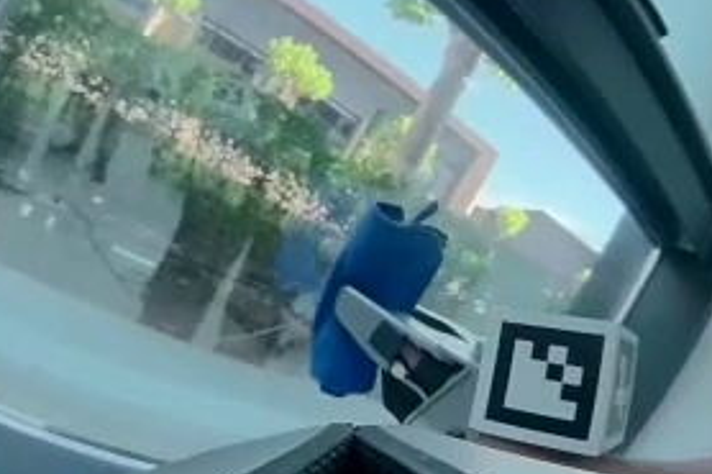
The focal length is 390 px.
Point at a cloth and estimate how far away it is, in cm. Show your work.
Position in the image: (375, 288)
Edges: (331, 272), (410, 315)
Size in pixels = sqrt((410 - 331)^2 + (315 - 272)^2) = 90 px
True size: about 6.7 cm
Distance = focal length * true size / size in pixels = 390 * 6.7 / 90 = 29.0 cm
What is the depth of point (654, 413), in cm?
48.8
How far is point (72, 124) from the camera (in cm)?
28.6
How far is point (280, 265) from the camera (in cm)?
39.0
